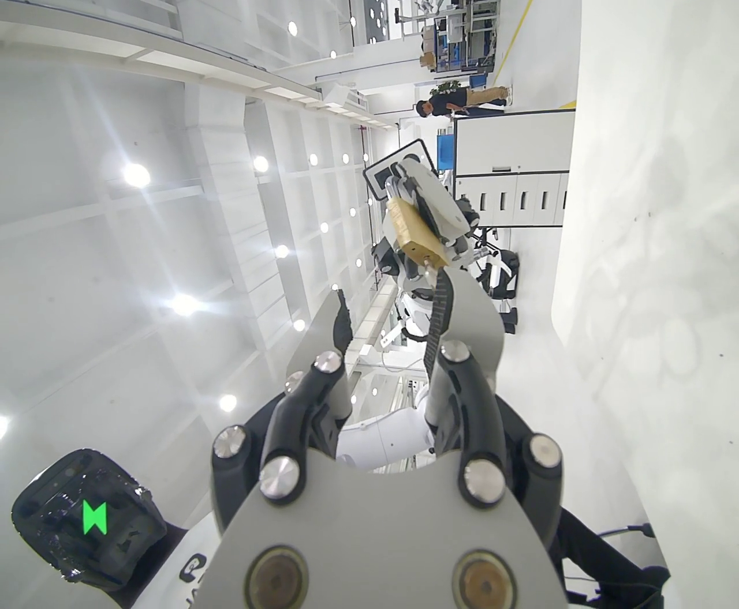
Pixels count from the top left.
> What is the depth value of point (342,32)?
~5463 mm
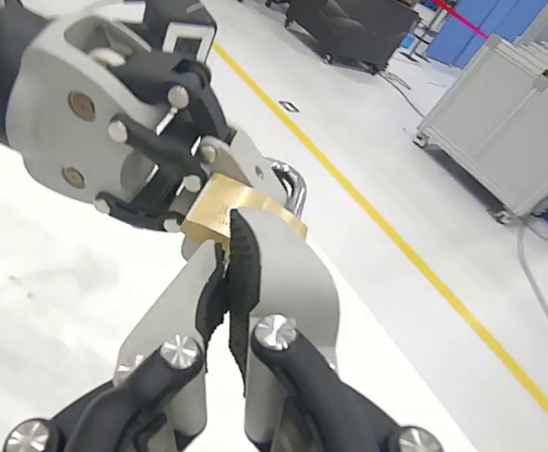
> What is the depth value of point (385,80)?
~4579 mm
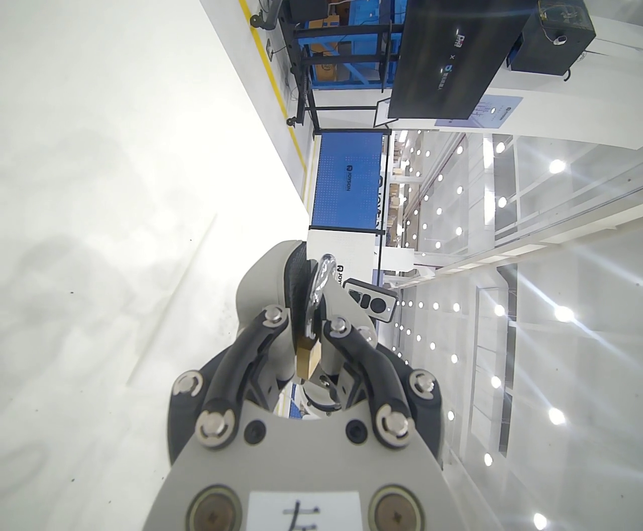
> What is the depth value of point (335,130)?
~3540 mm
